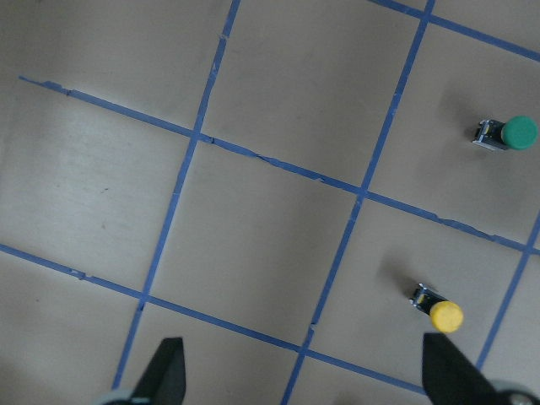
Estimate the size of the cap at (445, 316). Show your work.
True span ≈ 3.9 cm
Opposite edges: (431, 321), (462, 312)
Span in pixels = √((462 - 431)² + (321 - 312)²) = 32 px
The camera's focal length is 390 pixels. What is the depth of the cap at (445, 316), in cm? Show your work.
Distance = focal length · true span / span in pixels = 390 · 3.9 / 32 = 47.5 cm
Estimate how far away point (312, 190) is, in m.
0.532
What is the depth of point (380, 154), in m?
0.524
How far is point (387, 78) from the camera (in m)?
0.513
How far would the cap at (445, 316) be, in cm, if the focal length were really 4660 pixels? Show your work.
Distance = focal length · true span / span in pixels = 4660 · 3.9 / 32 = 567.9 cm
